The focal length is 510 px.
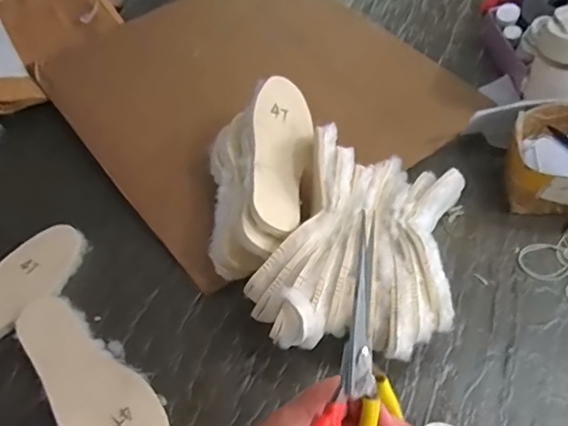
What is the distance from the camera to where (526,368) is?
550 millimetres

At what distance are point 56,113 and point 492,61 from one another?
2.413 feet

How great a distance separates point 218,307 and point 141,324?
0.321ft

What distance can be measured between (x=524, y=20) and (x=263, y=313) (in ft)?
2.084

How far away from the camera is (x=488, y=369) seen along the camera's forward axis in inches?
21.89

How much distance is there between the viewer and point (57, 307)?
0.663 metres

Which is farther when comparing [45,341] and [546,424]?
[45,341]

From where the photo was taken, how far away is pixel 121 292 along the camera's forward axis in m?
0.681

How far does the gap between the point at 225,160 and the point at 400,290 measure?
1.040 ft

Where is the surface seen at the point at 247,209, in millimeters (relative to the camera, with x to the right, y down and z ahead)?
(-43, -3, 625)

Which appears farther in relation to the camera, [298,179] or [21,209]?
[21,209]

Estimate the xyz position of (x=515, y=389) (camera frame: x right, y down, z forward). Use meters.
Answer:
(0.255, 0.194, 0.538)

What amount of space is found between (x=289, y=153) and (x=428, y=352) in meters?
0.314

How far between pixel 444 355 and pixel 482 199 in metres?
0.243

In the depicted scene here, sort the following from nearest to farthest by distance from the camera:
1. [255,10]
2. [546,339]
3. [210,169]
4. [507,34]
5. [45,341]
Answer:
1. [546,339]
2. [45,341]
3. [210,169]
4. [507,34]
5. [255,10]

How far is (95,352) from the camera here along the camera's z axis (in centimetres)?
62.0

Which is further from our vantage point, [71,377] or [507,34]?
[507,34]

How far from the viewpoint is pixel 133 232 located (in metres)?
0.745

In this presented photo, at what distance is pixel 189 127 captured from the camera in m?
0.890

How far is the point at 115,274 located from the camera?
69.9 cm

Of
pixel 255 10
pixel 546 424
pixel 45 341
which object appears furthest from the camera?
pixel 255 10

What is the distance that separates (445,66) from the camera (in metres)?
0.899

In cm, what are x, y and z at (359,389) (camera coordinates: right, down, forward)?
(4.1, 9.5, 26.7)
